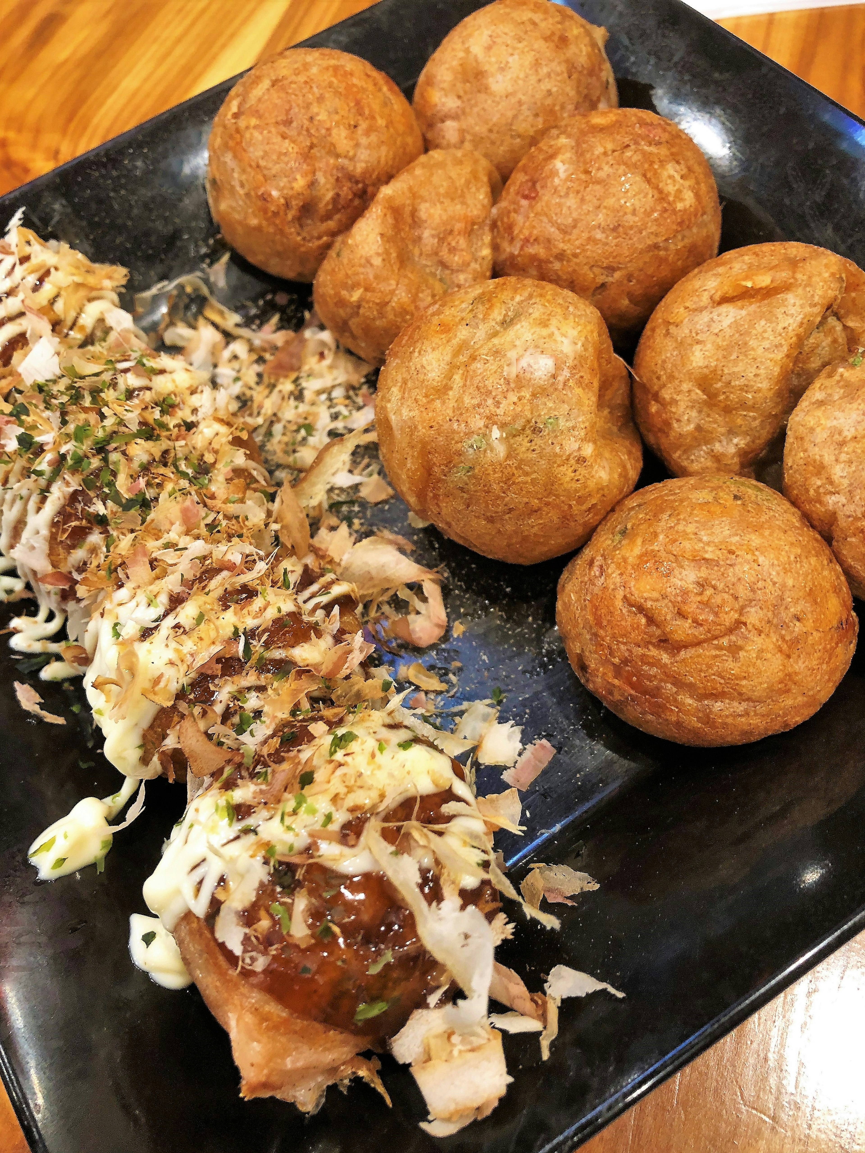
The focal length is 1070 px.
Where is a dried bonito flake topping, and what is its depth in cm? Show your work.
Position in the image: (555, 885)
Edge pixels: (520, 887), (596, 881)
Apparent size = √((596 - 520)² + (887 - 881)²) = 76 px
Real size ≈ 1.1 cm
Depth = focal length · real size / apparent size = 1070 · 1.1 / 76 = 15.5 cm
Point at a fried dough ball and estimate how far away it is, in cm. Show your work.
Position in the image: (708, 612)
Edge pixels: (561, 582), (854, 642)
Apparent size = √((854 - 561)² + (642 - 582)²) = 299 px
Real size ≈ 4.2 cm
Depth = focal length · real size / apparent size = 1070 · 4.2 / 299 = 15.0 cm
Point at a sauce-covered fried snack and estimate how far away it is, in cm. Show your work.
Position in the image: (338, 908)
Edge pixels: (303, 717), (380, 1087)
Apparent size = √((380 - 303)² + (1087 - 717)²) = 378 px
Real size ≈ 4.9 cm
Depth = focal length · real size / apparent size = 1070 · 4.9 / 378 = 13.9 cm
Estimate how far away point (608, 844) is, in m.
0.17
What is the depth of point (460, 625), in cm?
18.8
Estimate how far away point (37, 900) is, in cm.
16.1
